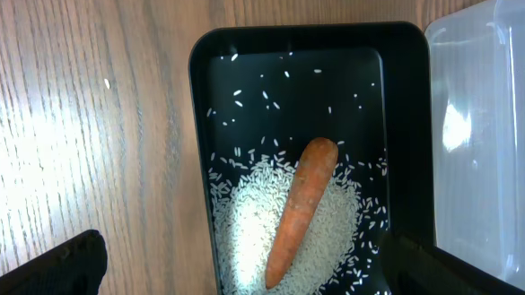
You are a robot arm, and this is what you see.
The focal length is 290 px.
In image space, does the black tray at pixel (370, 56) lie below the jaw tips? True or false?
False.

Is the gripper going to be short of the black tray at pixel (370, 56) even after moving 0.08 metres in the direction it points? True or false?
True.

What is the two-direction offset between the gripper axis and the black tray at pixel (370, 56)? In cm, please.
Right 11.6 centimetres / up 2.6 centimetres.

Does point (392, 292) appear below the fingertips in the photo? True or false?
True.

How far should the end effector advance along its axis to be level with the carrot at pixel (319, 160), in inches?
4.8 inches.

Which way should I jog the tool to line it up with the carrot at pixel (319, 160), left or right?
Right.

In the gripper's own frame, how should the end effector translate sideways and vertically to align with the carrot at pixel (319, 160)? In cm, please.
Right 6.1 centimetres / down 3.8 centimetres.

